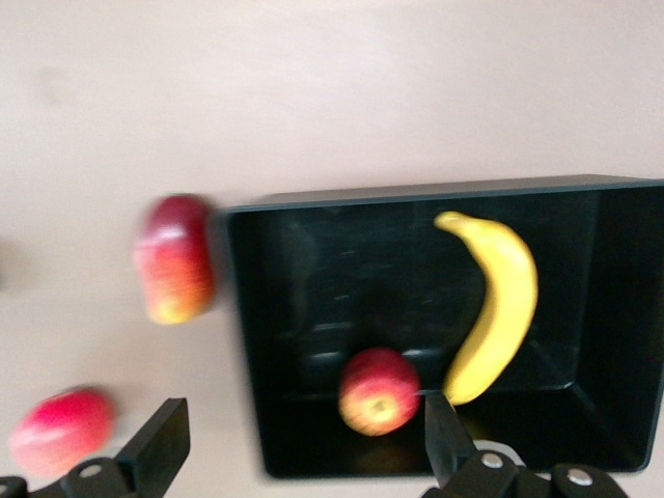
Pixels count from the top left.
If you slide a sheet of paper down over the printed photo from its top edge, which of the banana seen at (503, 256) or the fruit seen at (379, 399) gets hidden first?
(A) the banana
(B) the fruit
(A) the banana
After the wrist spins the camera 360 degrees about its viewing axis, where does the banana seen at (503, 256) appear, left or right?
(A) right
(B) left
(A) right
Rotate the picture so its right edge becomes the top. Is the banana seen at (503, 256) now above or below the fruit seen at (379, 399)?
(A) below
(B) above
(B) above
